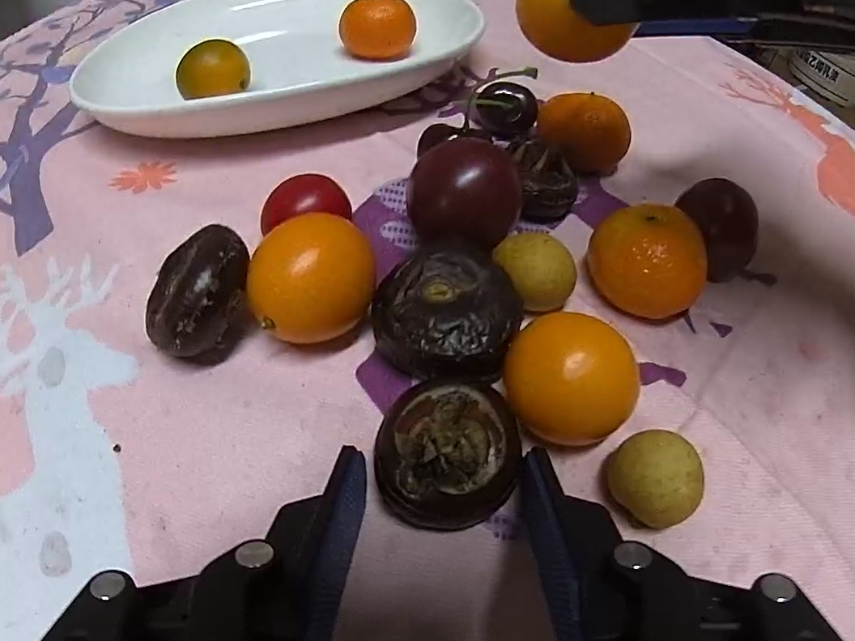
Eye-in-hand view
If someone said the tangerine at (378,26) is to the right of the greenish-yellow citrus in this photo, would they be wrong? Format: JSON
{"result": "no"}
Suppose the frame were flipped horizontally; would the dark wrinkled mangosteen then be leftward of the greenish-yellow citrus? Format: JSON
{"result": "yes"}
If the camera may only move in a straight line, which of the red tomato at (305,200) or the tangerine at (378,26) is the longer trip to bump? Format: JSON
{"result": "the tangerine"}
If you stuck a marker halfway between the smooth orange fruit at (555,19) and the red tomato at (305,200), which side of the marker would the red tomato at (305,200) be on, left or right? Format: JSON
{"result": "left"}
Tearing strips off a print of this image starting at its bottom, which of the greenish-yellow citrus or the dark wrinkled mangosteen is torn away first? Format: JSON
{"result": "the dark wrinkled mangosteen"}
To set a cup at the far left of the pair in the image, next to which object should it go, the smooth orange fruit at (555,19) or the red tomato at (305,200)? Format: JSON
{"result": "the red tomato"}
